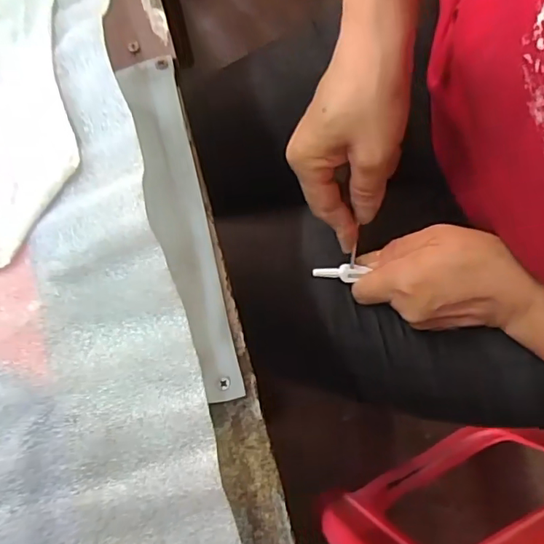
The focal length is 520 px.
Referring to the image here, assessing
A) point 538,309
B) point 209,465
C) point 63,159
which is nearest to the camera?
point 209,465

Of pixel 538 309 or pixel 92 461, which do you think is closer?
pixel 92 461

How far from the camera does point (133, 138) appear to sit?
0.27 meters

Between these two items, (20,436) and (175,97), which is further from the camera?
(175,97)

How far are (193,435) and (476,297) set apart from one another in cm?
20.1

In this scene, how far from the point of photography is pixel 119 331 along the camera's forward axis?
0.26m

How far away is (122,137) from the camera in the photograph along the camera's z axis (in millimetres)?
273

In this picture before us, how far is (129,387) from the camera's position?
255mm

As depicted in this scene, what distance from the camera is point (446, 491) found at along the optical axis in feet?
2.96

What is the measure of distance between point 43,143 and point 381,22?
0.19 m

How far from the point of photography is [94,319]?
264mm

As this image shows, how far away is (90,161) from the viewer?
0.28m

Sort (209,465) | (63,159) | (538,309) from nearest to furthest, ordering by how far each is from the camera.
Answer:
(209,465)
(63,159)
(538,309)

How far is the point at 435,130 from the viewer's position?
387mm

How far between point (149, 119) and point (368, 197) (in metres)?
0.14

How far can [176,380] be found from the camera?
0.25 meters

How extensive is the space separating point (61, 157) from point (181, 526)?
0.649ft

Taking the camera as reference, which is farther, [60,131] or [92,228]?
[60,131]

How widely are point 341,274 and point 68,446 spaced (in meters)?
0.21

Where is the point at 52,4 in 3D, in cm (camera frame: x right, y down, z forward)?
(-13.9, -17.0, 32.7)

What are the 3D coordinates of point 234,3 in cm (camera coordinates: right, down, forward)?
(-8.2, -59.4, 113.9)

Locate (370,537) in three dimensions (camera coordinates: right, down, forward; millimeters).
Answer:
(108, 290, 571)

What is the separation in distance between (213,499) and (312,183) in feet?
0.62
